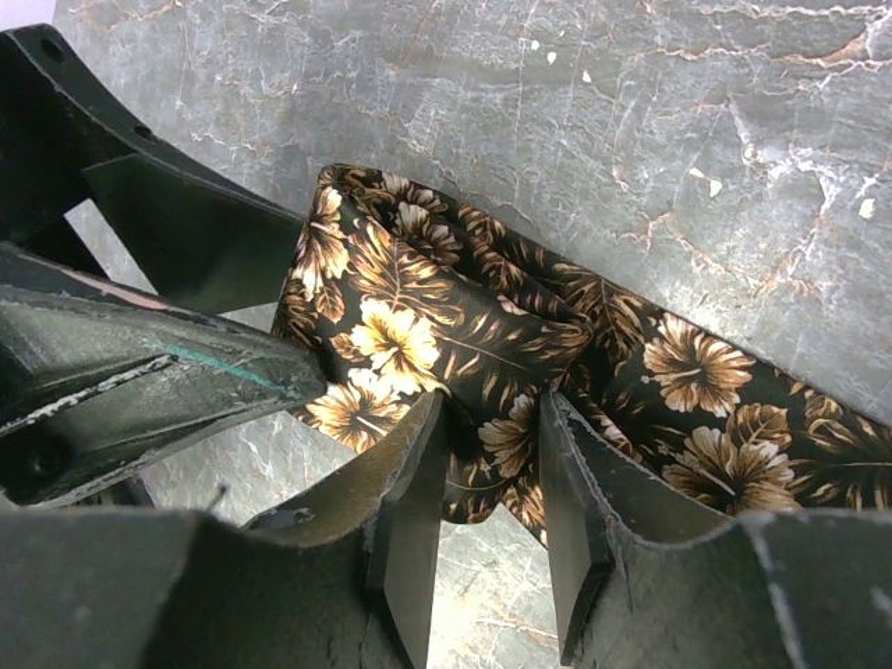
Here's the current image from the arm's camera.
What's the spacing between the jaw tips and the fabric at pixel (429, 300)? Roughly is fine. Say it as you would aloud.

three centimetres

